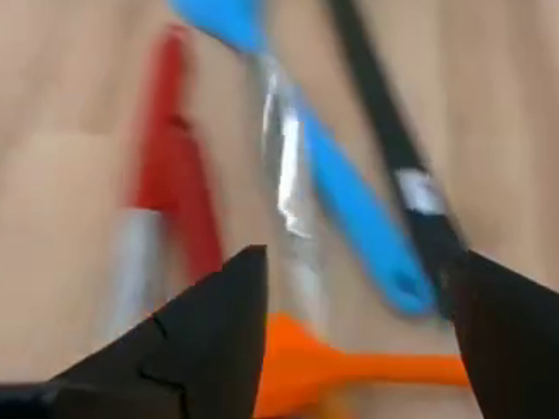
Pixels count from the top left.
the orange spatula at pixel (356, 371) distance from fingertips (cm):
12.1
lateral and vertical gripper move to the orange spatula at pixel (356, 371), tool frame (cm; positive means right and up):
0.8, -9.1
